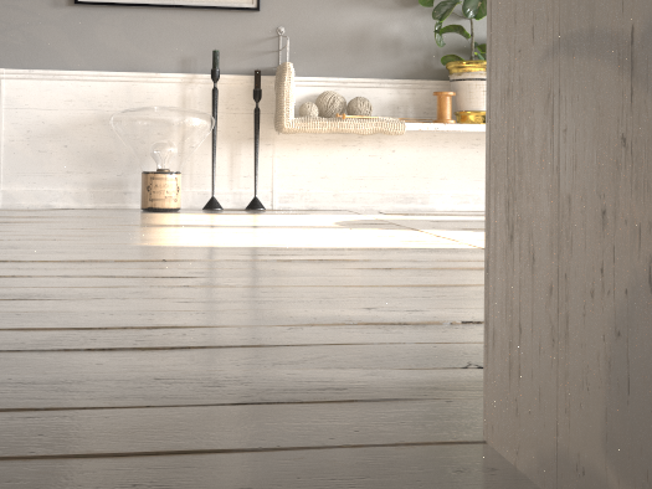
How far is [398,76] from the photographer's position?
16.3ft

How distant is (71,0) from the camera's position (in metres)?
4.72

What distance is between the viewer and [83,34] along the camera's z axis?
187 inches

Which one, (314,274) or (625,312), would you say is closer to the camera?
(625,312)

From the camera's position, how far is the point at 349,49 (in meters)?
4.93

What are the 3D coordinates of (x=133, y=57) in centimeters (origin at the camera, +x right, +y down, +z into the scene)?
(-85, -82, 478)

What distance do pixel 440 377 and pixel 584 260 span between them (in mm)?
495

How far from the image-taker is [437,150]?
198 inches

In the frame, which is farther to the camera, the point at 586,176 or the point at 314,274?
the point at 314,274

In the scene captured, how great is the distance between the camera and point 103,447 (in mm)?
896

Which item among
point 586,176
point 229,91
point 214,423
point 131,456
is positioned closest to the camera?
point 586,176

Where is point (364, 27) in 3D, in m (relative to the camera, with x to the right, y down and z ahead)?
(0.18, -0.98, 4.93)

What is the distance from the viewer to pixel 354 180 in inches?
196

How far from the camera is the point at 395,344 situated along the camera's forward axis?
139 cm

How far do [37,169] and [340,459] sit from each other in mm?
4115

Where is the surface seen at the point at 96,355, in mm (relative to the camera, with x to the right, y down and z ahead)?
(-267, 128, 1307)

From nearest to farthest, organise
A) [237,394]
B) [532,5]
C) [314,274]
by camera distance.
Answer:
[532,5]
[237,394]
[314,274]

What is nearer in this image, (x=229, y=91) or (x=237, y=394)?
(x=237, y=394)

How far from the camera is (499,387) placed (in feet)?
2.92

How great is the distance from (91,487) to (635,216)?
1.39 feet

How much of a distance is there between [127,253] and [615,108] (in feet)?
6.63

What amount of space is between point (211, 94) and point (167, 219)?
99 cm

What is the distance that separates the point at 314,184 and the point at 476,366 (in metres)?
3.73
